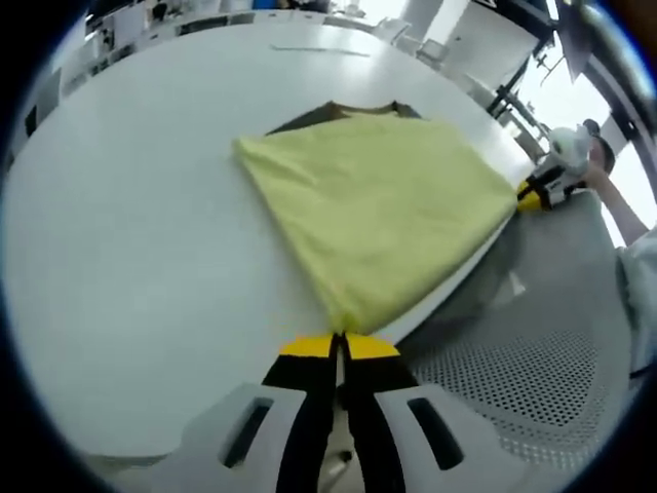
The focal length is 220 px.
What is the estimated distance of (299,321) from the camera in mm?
128

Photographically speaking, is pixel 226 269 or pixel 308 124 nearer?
pixel 226 269

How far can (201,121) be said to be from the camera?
0.602 ft

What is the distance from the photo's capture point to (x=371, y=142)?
8.70 inches

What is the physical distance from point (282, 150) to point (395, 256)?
135 millimetres

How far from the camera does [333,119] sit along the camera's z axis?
0.23 m

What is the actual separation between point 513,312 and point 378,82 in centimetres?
45.3

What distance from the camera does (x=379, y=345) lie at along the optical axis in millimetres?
95

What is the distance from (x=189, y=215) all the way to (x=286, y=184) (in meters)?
0.08

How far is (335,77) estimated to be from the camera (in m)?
0.31

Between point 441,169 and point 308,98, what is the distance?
199 mm

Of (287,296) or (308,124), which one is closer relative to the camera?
(287,296)

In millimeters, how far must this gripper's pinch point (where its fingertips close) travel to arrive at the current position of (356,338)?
24

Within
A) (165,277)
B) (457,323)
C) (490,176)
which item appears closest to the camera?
(165,277)

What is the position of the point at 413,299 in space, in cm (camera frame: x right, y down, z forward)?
(5.6, 4.2, 14.9)

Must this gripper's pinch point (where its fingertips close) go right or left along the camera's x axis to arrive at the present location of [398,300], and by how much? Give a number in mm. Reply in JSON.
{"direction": "right", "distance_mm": 45}

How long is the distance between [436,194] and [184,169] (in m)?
0.25

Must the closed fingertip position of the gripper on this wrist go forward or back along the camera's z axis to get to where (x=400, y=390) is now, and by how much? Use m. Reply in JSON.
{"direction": "back", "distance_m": 0.065}

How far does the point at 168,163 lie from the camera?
0.15 meters

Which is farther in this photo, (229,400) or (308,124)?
(308,124)

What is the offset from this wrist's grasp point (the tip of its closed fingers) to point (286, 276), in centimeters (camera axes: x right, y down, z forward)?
(-3.0, -2.8, 1.5)

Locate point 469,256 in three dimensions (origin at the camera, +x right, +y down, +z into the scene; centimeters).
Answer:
(13.1, 1.4, 18.7)

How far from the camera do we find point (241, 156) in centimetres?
17.3

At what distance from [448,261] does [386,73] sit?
0.49 m

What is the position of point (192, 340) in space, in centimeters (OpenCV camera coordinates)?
(-9.0, 6.1, 10.3)

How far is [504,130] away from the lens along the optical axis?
1.818ft

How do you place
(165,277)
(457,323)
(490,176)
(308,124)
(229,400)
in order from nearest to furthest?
(229,400) < (165,277) < (457,323) < (308,124) < (490,176)
